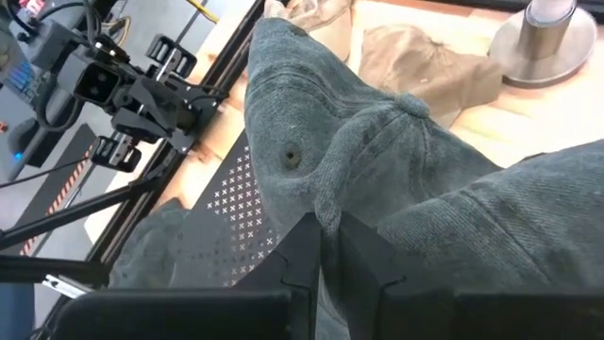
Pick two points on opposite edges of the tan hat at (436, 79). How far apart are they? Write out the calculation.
True size ≈ 17.6 cm
Endpoints: (362, 47), (488, 102)
Apparent size = sqrt((488 - 362)^2 + (102 - 47)^2) = 137 px
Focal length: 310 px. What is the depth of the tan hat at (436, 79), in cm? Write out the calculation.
Depth = focal length * true size / apparent size = 310 * 17.6 / 137 = 39.8 cm
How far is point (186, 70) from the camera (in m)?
0.398
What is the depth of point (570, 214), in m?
0.106
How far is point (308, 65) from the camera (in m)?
0.125
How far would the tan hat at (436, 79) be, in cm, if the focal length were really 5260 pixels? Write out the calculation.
Depth = focal length * true size / apparent size = 5260 * 17.6 / 137 = 675.7 cm
